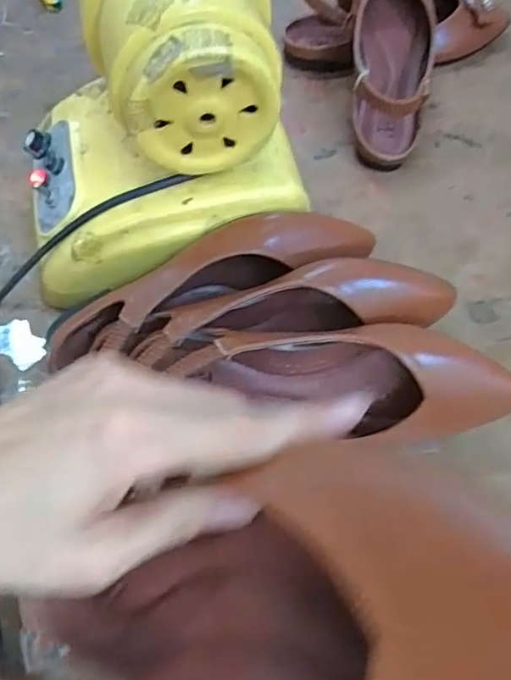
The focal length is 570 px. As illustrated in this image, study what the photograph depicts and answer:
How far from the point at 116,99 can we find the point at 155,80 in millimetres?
33

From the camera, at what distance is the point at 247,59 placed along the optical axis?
11.89 inches

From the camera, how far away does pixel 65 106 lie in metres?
0.45

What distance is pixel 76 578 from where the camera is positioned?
0.19 meters

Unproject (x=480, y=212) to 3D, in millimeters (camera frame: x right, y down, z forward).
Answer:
(193, -110, 485)

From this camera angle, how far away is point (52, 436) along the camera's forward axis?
0.19 meters

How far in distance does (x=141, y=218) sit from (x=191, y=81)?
0.10 m

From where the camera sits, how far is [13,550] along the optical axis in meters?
0.19

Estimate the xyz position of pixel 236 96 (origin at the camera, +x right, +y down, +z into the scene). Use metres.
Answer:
(-0.011, -0.142, 0.321)

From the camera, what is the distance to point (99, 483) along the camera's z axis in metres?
0.18

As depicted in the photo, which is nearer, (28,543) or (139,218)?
(28,543)

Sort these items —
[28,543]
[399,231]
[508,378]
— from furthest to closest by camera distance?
[399,231] > [508,378] > [28,543]

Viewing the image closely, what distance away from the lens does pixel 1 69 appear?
565mm

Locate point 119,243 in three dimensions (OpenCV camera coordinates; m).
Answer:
(-0.094, -0.067, 0.387)

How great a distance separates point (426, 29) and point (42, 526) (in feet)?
1.79

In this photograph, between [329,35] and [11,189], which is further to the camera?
[329,35]

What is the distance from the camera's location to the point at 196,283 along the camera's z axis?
40.2 centimetres

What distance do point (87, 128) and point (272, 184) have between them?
15.7 cm

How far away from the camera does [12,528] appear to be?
18.5cm

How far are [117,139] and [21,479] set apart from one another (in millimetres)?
303

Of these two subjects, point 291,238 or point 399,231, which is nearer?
point 291,238

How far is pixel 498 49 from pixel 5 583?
65.6 centimetres

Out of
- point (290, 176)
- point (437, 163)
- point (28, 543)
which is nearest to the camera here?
point (28, 543)
